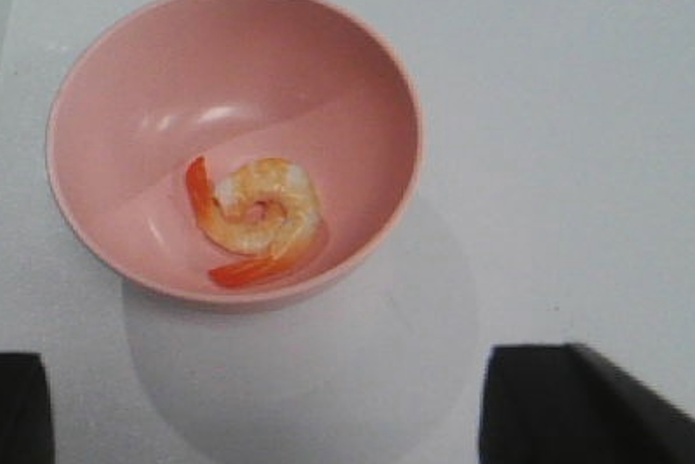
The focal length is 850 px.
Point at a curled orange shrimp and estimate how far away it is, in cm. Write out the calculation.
Pixel: (263, 216)
Edges: (198, 227), (316, 197)
Span in the image = sqrt((316 - 198)**2 + (227 - 197)**2) = 122 px
Actual span ~ 4.8 cm
Depth = focal length * actual span / span in the image = 850 * 4.8 / 122 = 33.4 cm
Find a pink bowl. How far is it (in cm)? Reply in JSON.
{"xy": [228, 73], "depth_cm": 35.9}
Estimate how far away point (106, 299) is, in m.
0.340
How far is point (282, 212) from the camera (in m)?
0.335
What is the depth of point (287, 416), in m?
0.314
